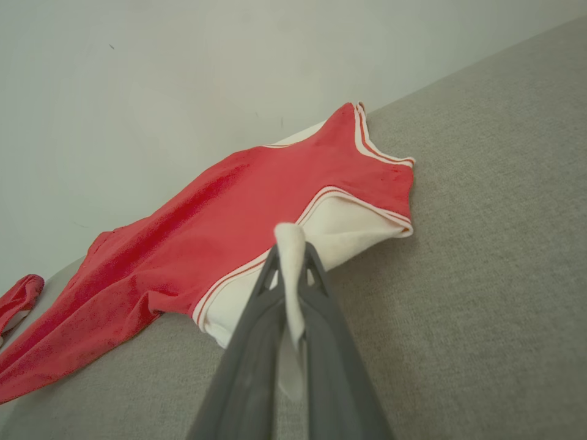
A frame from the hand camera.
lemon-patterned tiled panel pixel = not visible
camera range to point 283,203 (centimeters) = 25.7
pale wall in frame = yes
